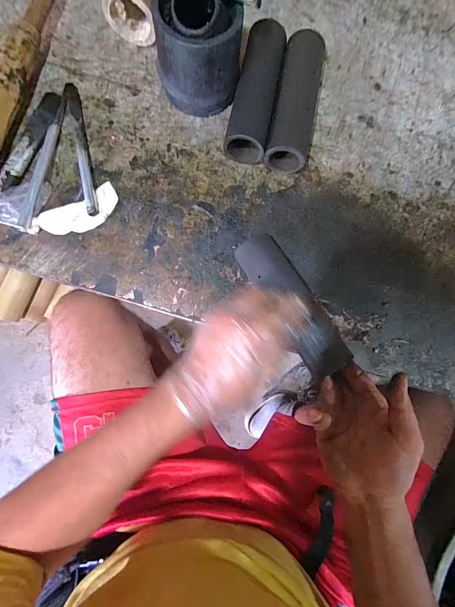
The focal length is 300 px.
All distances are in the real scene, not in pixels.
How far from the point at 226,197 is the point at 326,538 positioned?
45.7 cm

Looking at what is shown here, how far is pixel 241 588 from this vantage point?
0.873 feet

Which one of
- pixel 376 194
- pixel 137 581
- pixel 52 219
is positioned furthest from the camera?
pixel 376 194

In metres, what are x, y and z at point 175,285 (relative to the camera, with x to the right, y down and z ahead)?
(-0.068, -0.023, 0.388)

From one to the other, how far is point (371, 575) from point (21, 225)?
0.529 m

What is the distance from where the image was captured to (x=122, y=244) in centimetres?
38.8

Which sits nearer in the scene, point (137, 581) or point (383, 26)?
point (137, 581)

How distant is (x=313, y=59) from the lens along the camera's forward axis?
38.5cm

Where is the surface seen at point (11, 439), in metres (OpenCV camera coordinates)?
(-0.623, 0.393, 0.855)

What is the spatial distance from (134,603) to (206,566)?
66 mm

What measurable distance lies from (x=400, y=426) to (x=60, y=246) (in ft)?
1.421

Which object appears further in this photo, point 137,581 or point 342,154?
point 342,154

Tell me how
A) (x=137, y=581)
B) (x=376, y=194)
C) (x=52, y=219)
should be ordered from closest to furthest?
(x=137, y=581) → (x=52, y=219) → (x=376, y=194)

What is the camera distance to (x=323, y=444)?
1.013ft

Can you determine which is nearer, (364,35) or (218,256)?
(218,256)

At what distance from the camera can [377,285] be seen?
0.410 m

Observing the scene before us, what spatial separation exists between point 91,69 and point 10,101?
12.0 cm

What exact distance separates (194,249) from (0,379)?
0.820 meters

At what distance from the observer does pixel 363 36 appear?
0.447 metres

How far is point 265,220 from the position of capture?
408 millimetres

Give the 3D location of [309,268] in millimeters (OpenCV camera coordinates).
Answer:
(113, -49, 406)

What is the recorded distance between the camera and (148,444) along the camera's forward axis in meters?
0.258

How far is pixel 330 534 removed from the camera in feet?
1.205
